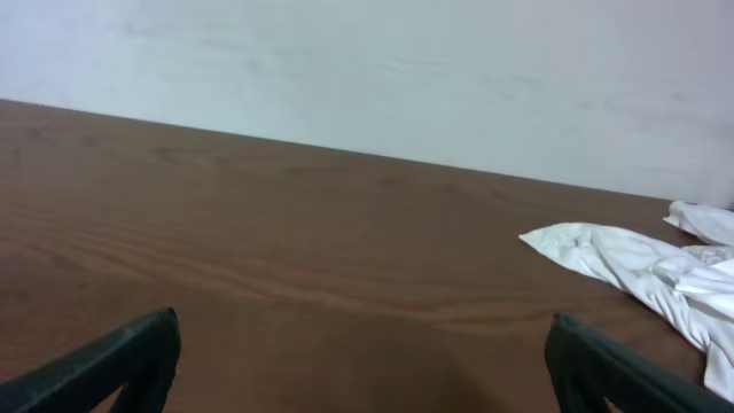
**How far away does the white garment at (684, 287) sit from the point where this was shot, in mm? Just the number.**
364

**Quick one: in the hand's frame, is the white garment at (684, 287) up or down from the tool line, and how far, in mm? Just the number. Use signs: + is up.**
-154

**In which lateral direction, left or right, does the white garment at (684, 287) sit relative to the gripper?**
right

